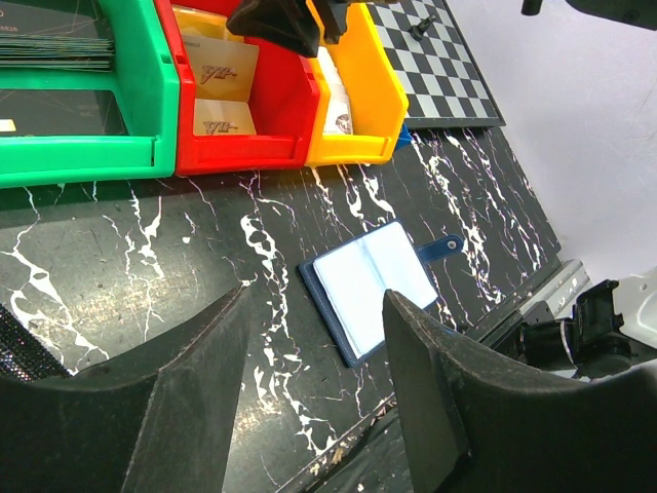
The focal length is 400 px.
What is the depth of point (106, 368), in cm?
7.5
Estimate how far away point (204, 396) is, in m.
0.09
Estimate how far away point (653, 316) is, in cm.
38.4
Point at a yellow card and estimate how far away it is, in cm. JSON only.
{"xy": [222, 64], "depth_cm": 34.2}
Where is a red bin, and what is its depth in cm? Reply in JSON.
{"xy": [283, 102], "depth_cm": 35.6}
